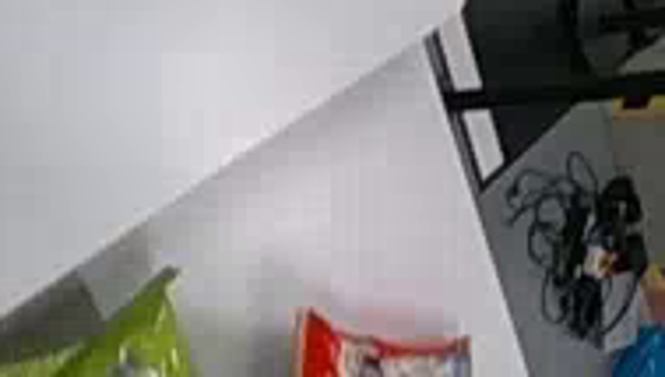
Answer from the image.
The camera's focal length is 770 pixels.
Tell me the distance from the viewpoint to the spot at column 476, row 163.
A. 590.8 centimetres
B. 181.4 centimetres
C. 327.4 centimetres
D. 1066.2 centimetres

B

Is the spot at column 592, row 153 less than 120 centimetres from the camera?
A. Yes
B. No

B

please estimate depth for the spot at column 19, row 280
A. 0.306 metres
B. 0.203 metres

A

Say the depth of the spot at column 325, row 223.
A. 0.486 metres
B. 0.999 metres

A

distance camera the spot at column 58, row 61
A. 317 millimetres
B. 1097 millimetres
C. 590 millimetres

A

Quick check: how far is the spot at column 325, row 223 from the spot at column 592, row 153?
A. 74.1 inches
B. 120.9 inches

A

